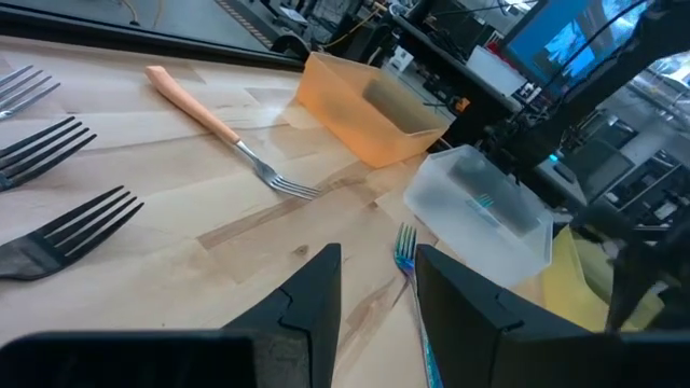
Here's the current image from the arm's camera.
How do I reposition the tool tip sideways and up or down so it's aimed at the black fork at <27, 160>? A rough figure will do. Answer in a sentence.
The in-plane displacement between the gripper axis and the black fork at <27, 160> amounts to 19 centimetres left and 1 centimetre up.
Horizontal and vertical move so the jaws point at the orange-handled fork at <168, 87>? A rough figure will do. Answer in a sentence.
The in-plane displacement between the gripper axis and the orange-handled fork at <168, 87> amounts to 18 centimetres left and 4 centimetres up.
Should the TCP slide left or right to align with the blue fork at <405, 240>? Answer in a sentence.
Relative to the gripper, the blue fork at <405, 240> is on the right.
What's the forward offset of the black fork at <27, 160> from the fingertips along the tool axis? A rough figure will do. Answer in a sentence.
Moving straight along its axis, the tool tip reaches the level of the black fork at <27, 160> after 10 centimetres.
Robot, how far forward along the approach axis is the blue fork at <405, 240> from your fingertips? A rough figure will do. Answer in a sentence.
For the fingertips to be even with the blue fork at <405, 240>, the arm must advance 25 centimetres.
